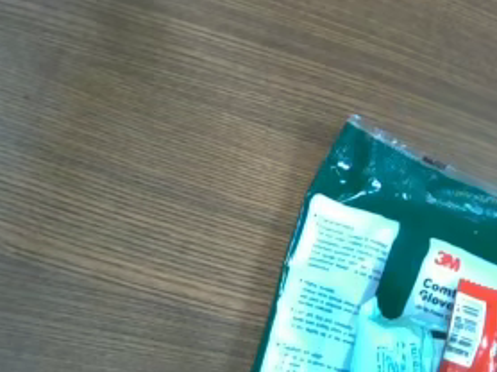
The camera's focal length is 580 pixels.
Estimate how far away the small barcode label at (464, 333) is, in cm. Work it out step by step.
Actual size ≈ 3.6 cm
Edges: (459, 363), (472, 298)
Size in pixels = sqrt((472 - 459)^2 + (363 - 298)^2) = 66 px
Depth = focal length * actual size / size in pixels = 580 * 3.6 / 66 = 31.6 cm
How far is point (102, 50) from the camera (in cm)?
28.8
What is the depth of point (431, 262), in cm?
31.7
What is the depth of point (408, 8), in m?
0.337
